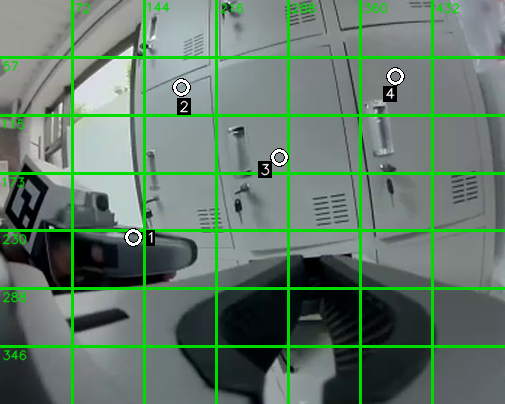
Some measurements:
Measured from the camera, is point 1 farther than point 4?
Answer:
no
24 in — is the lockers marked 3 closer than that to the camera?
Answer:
yes
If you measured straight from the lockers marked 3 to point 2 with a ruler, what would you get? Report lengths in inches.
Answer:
13.3 in
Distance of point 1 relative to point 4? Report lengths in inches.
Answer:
18.9 in
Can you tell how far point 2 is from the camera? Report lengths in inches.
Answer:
19.3 in
